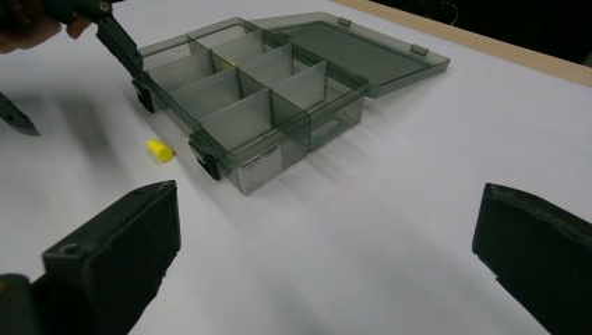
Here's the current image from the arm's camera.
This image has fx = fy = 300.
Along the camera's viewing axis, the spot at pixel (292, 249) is 0.19 m out.
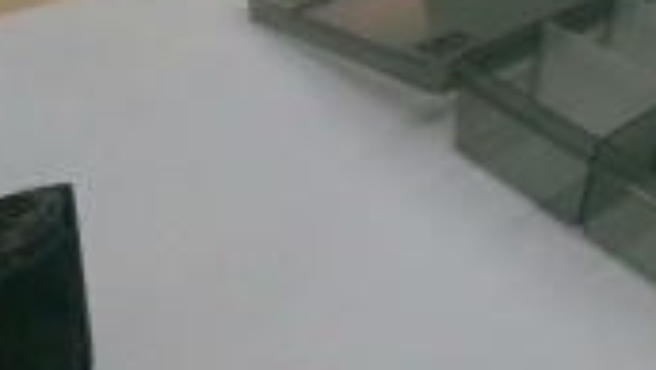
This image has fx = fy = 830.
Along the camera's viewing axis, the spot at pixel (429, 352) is 0.25 m out.
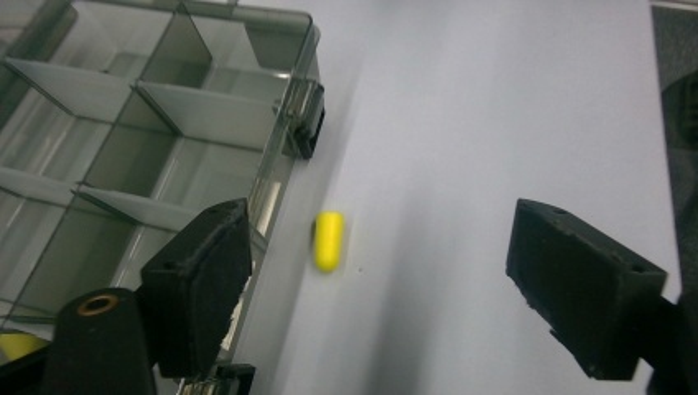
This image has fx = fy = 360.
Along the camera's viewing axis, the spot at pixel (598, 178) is 0.17 m out.
